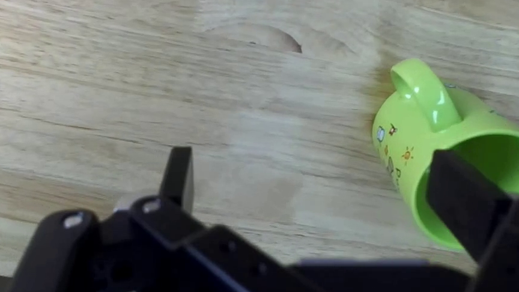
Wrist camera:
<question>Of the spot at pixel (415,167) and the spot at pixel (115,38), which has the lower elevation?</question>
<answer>It's the spot at pixel (115,38).</answer>
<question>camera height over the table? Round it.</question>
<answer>It's 13in up.</answer>
